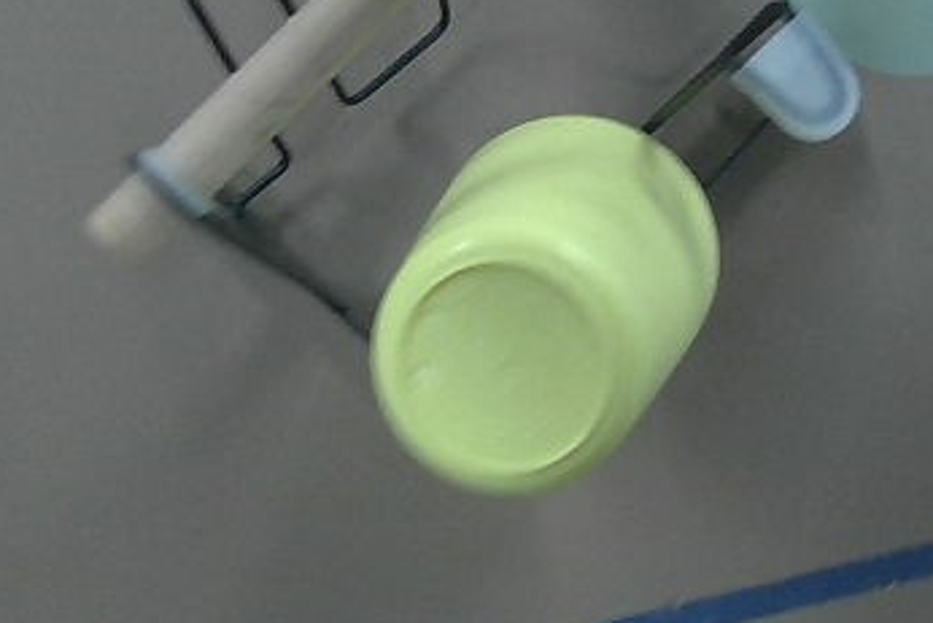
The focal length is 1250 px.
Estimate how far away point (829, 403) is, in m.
0.406
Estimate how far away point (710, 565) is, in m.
0.395
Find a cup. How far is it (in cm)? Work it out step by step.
Position in the image: (551, 298)
Edges: (426, 227), (661, 384)
Span in the image = sqrt((661 - 426)^2 + (384 - 227)^2) = 283 px
True span ≈ 5.9 cm
Depth = focal length * true span / span in the image = 1250 * 5.9 / 283 = 26.1 cm
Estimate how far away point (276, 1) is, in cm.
42.7
